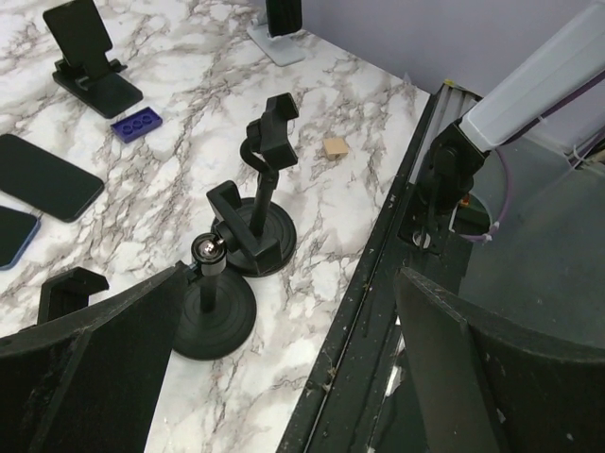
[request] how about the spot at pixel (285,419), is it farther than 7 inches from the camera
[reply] yes
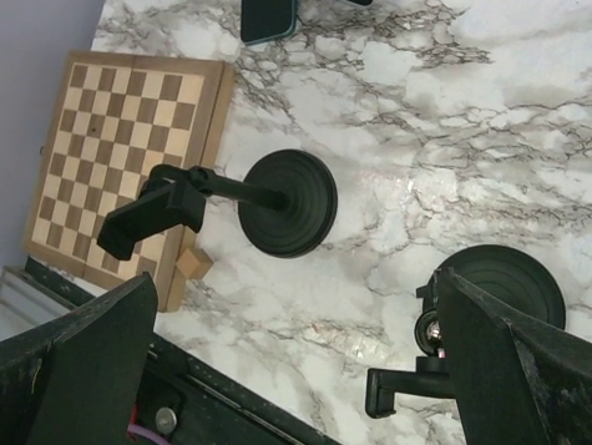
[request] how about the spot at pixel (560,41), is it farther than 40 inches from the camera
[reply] no
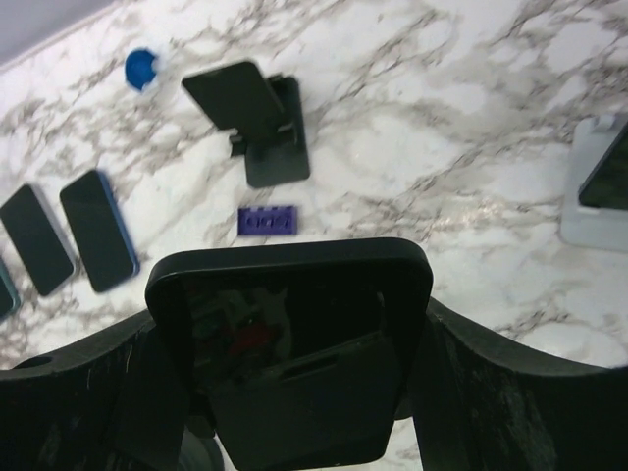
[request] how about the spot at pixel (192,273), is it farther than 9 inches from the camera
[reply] no
